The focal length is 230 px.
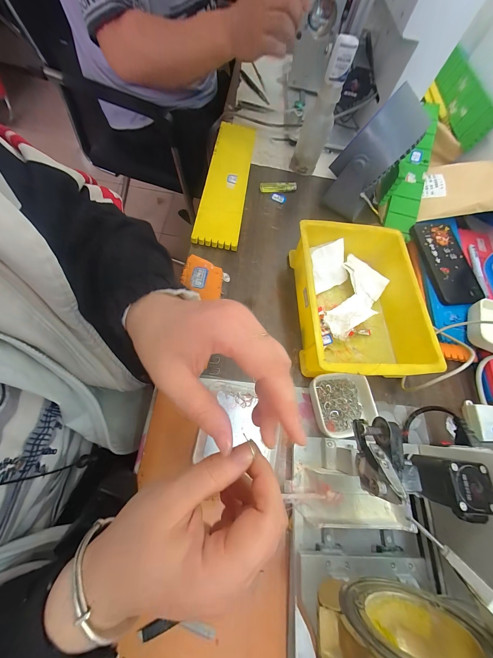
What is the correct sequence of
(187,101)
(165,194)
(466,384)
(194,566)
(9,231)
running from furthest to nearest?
(165,194)
(187,101)
(466,384)
(9,231)
(194,566)

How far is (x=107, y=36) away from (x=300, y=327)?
2.111 feet

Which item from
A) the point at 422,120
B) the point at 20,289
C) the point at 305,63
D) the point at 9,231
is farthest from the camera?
the point at 305,63

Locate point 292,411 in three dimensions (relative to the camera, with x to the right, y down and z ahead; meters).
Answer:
(0.025, 0.045, 0.127)

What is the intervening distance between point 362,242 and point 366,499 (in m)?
0.380

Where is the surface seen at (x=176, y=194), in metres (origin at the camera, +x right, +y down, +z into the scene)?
(-0.377, -0.722, 1.237)

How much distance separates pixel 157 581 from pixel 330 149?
0.766m

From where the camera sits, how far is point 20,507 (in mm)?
194

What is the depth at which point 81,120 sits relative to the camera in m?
0.687

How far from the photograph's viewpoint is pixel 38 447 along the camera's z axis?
0.208m

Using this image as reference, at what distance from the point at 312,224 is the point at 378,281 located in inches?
5.97

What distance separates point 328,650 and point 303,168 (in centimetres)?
68.4

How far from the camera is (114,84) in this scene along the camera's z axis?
608mm

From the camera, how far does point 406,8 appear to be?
38.8 centimetres

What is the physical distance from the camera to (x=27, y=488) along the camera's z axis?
19.9 cm

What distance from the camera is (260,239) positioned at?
0.443 m

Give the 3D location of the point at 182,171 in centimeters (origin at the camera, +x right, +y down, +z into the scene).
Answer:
(-20.6, -50.6, 74.2)

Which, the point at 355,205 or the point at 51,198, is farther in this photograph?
the point at 355,205

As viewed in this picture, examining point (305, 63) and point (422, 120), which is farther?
point (305, 63)

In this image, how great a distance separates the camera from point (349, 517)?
26.7 cm

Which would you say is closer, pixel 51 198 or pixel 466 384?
pixel 51 198

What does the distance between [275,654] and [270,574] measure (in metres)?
0.060

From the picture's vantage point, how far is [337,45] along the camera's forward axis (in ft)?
1.217
